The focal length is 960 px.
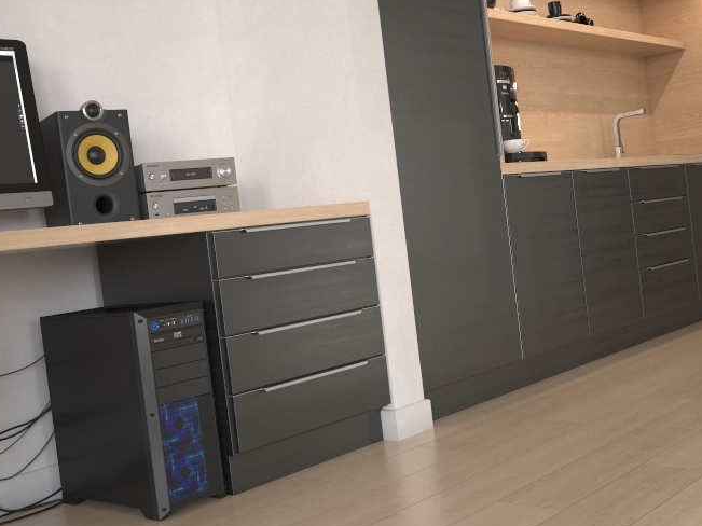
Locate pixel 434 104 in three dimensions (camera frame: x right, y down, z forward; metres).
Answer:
(0.28, -0.54, 3.23)

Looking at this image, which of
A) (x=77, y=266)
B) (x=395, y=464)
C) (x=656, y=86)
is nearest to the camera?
(x=395, y=464)

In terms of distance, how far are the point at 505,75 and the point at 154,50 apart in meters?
1.39

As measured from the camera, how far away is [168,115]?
3.17 m

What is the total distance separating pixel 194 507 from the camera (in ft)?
8.20

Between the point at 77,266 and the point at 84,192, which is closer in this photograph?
the point at 84,192

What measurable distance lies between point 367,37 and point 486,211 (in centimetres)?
80

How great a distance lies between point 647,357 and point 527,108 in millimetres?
1476

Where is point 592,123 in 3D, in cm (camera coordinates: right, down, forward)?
(134, -77, 524)

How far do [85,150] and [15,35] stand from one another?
44 cm

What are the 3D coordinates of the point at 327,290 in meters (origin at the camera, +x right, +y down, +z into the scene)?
(-0.07, 0.08, 2.81)

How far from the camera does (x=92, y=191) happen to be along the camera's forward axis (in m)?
2.65

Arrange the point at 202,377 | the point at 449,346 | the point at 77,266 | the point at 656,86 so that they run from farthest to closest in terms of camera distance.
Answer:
the point at 656,86, the point at 449,346, the point at 77,266, the point at 202,377

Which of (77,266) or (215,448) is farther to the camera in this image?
(77,266)

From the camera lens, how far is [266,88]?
3.22m

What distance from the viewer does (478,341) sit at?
3.33 m

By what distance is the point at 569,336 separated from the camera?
3784 millimetres

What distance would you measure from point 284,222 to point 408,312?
584mm

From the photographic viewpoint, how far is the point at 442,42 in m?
3.29

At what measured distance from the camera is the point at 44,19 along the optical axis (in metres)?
2.86

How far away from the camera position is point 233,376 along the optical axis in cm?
253

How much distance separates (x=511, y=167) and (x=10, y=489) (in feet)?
6.65

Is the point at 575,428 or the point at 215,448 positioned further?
the point at 575,428
